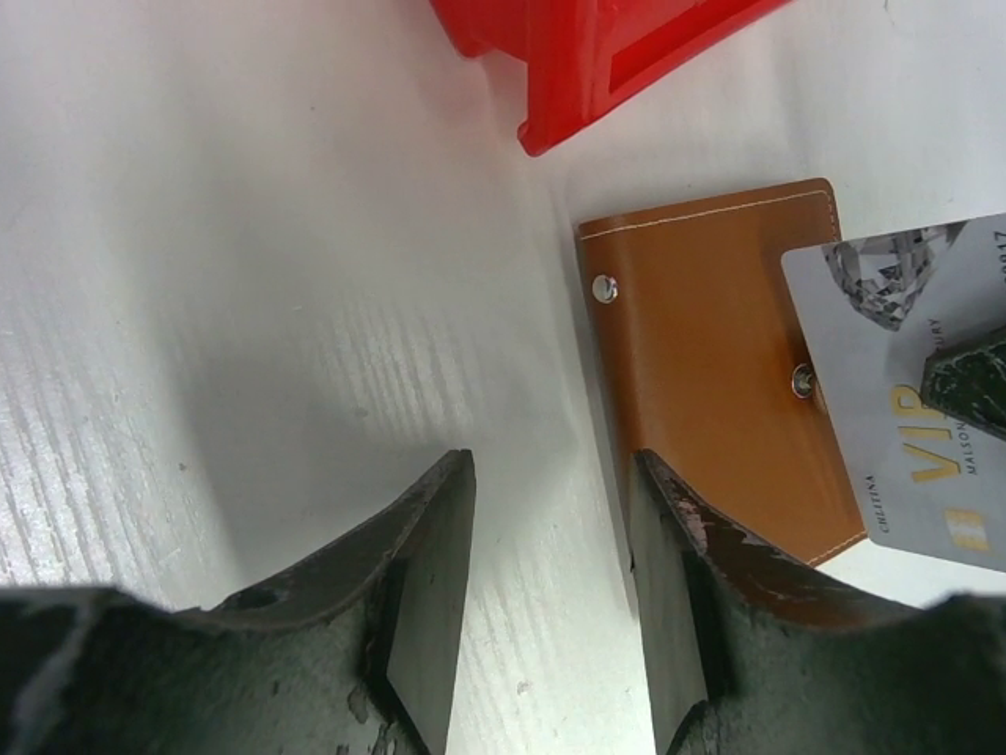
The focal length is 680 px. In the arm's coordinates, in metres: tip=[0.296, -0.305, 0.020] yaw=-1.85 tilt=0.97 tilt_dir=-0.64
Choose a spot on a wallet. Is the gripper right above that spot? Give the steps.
Wallet: pixel (703, 349)
Going straight down, the gripper lands at: (527, 458)
Gap right in the picture ≈ 0.043 m
Gap up in the picture ≈ 0.025 m
Picture right, in the arm's axes = (cos(yaw), sin(yaw)) = (cos(-1.85), sin(-1.85)) = (-0.276, -0.961)
Picture up, in the arm's axes = (-sin(yaw), cos(yaw)) = (0.961, -0.276)
Move = gap right × picture right + gap up × picture up = 0.043 × (-0.276, -0.961) + 0.025 × (0.961, -0.276) = (0.012, -0.048) m
Goal = tip + move = (0.296, -0.305) + (0.012, -0.048) = (0.308, -0.353) m
Distance to move = √(0.012² + (-0.048)²) = 0.049 m
Lined up (within 0.02 m)? 0.049 ≥ 0.02, so no
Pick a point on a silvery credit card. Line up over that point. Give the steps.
Silvery credit card: pixel (967, 502)
Going straight down, the gripper lands at: (527, 458)
Gap right in the picture ≈ 0.088 m
Gap up in the picture ≈ -0.011 m
Picture right, in the arm's axes = (cos(yaw), sin(yaw)) = (cos(-1.85), sin(-1.85)) = (-0.276, -0.961)
Picture up, in the arm's axes = (-sin(yaw), cos(yaw)) = (0.961, -0.276)
Move = gap right × picture right + gap up × picture up = 0.088 × (-0.276, -0.961) + (-0.011) × (0.961, -0.276) = (-0.035, -0.082) m
Goal = tip + move = (0.296, -0.305) + (-0.035, -0.082) = (0.261, -0.387) m
Distance to move = √((-0.035)² + (-0.082)²) = 0.089 m
Lined up already (within 0.02 m)? 0.089 ≥ 0.02, so no
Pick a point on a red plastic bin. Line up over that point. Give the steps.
Red plastic bin: pixel (596, 47)
Going straight down, the gripper lands at: (527, 458)
Gap right in the picture ≈ -0.008 m (measured parallel to the ground, though from here the point appears right of the landing spot)
Gap up in the picture ≈ 0.074 m
Picture right, in the arm's axes = (cos(yaw), sin(yaw)) = (cos(-1.85), sin(-1.85)) = (-0.276, -0.961)
Picture up, in the arm's axes = (-sin(yaw), cos(yaw)) = (0.961, -0.276)
Move = gap right × picture right + gap up × picture up = -0.008 × (-0.276, -0.961) + 0.074 × (0.961, -0.276) = (0.073, -0.013) m
Goal = tip + move = (0.296, -0.305) + (0.073, -0.013) = (0.369, -0.318) m
Distance to move = √(0.073² + (-0.013)²) = 0.074 m
Lined up already (within 0.02 m)? 0.074 ≥ 0.02, so no
